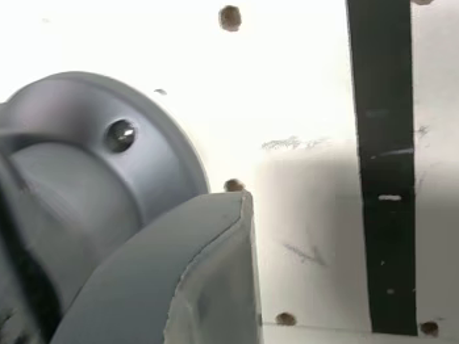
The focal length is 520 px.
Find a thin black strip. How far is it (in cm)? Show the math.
Location: (384, 152)
Edges: (358, 147), (413, 145)
Span in pixels = sqrt((413 - 358)**2 + (147 - 145)**2) = 55 px
Physical span ~ 1.9 cm
Depth = focal length * physical span / span in pixels = 520 * 1.9 / 55 = 18.0 cm
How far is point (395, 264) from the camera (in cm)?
20.9
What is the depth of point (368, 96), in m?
0.177
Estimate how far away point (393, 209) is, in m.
0.197
